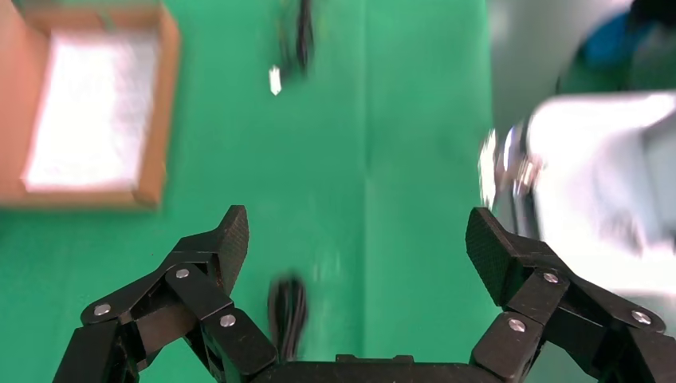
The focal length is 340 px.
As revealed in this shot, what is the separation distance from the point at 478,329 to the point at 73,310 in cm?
42.0

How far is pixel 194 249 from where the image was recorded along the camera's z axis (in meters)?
0.12

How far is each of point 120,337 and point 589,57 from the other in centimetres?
50.4

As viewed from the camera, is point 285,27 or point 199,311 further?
point 285,27

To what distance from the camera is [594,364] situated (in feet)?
0.33

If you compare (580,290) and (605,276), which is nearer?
(580,290)

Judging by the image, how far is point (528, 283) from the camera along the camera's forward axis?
10.1cm

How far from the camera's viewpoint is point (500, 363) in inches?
2.92

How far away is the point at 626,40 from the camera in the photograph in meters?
0.39

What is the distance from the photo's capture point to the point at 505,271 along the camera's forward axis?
120 millimetres

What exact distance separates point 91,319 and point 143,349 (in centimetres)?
1.8

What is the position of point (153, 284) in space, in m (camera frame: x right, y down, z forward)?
(-0.053, 0.028, 0.102)

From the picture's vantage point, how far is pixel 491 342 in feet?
0.26

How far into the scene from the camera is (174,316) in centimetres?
10.2

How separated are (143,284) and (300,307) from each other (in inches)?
10.65

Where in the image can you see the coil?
(288, 313)

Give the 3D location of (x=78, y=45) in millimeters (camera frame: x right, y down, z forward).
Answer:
(-324, -185, 445)

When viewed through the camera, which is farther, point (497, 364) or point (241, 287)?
point (241, 287)
